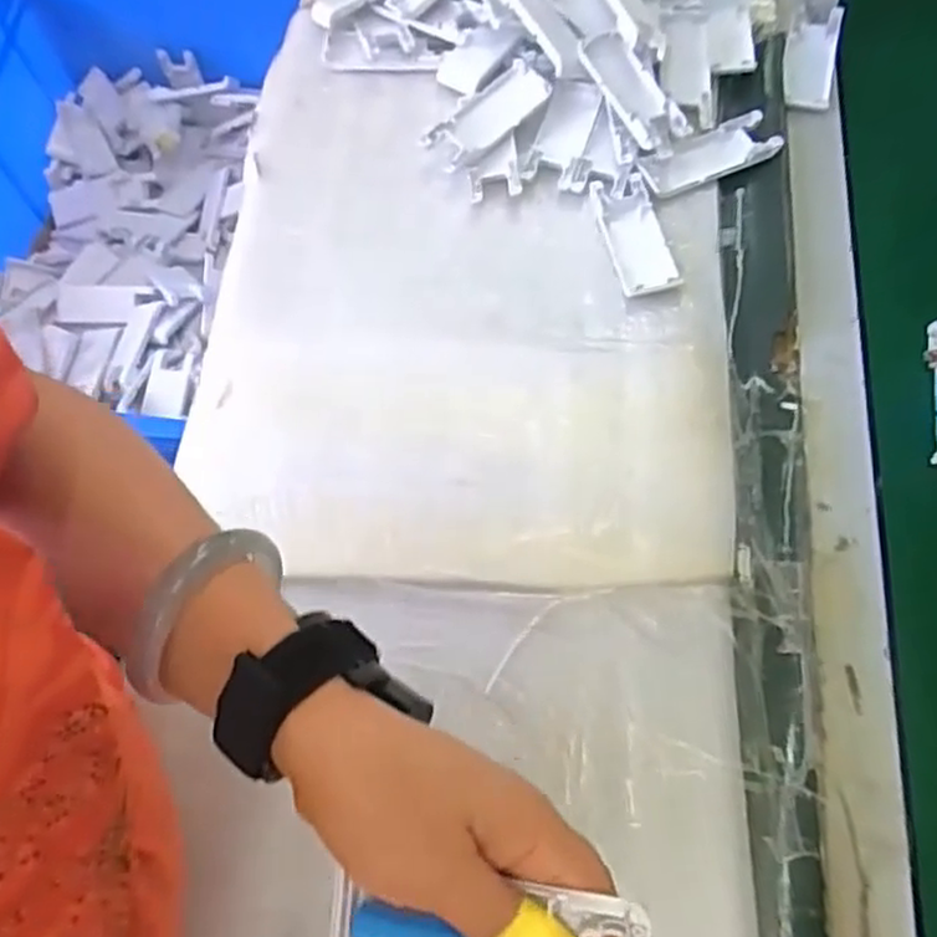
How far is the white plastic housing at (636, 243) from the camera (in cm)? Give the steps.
Edges: (597, 181), (641, 296)
Physical span ≈ 9.0 cm
Span in the image = √((641 − 597)² + (296 − 181)²) = 123 px
Focal length ≈ 830 px
Depth = focal length × physical span / span in the image = 830 × 9.0 / 123 = 60.7 cm
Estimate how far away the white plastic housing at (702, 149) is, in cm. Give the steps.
Edges: (650, 191), (782, 138)
Physical span ≈ 10.8 cm
Span in the image = √((782 − 650)² + (191 − 138)²) = 142 px
Depth = focal length × physical span / span in the image = 830 × 10.8 / 142 = 63.1 cm
